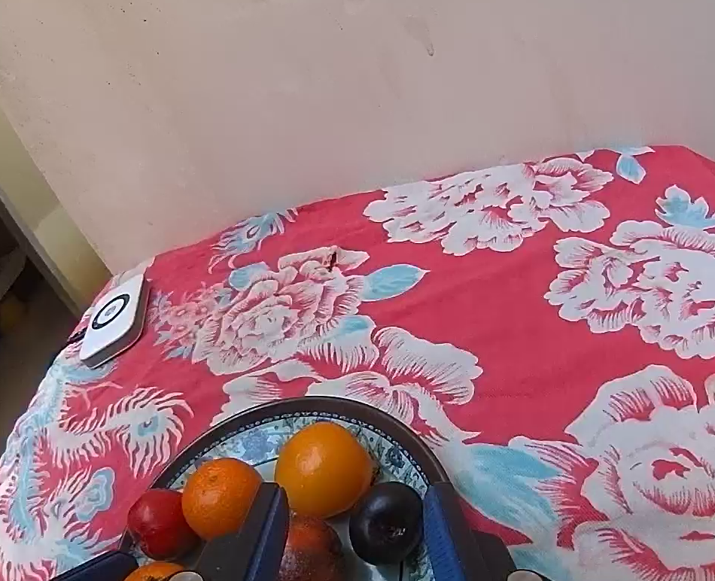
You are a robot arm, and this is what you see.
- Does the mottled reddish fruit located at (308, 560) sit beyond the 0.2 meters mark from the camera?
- no
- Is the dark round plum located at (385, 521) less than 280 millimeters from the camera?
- yes
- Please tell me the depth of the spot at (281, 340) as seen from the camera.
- About 26.0 centimeters from the camera.
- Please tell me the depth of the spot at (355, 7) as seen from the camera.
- It's 28.1 centimeters away.
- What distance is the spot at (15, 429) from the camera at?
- About 30.1 centimeters.
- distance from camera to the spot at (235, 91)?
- Its depth is about 32.9 centimeters.
